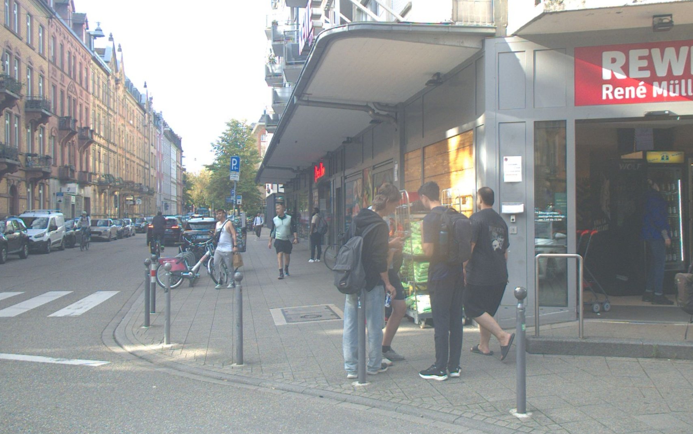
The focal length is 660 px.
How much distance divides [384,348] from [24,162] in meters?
40.9

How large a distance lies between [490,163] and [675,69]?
2321mm

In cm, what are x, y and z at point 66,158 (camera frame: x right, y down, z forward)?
(-2178, -436, 5098)

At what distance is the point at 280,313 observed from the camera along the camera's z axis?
410 inches

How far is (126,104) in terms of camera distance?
3094 inches

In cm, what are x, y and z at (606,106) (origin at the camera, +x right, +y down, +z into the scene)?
(309, -125, 782)

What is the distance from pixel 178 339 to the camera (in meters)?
8.38

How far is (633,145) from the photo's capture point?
12.7 m

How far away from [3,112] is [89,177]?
61.0ft

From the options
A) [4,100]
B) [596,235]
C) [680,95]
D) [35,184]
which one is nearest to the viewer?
[680,95]

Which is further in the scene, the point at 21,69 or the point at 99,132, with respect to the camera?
the point at 99,132

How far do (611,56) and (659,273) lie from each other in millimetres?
3171

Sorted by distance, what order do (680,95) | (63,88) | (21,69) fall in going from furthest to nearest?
(63,88) → (21,69) → (680,95)

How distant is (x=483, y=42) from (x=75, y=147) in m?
52.0

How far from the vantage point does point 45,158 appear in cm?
4251

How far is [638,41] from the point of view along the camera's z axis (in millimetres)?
7696

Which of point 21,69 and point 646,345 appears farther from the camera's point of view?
point 21,69

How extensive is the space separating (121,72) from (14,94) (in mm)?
40994

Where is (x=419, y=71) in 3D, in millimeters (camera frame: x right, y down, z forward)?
(1084, -2030, 9665)

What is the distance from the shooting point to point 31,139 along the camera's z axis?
4314 cm

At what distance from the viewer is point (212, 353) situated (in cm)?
759

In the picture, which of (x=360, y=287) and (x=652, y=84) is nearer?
(x=360, y=287)

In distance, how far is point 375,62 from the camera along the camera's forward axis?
9.23 m
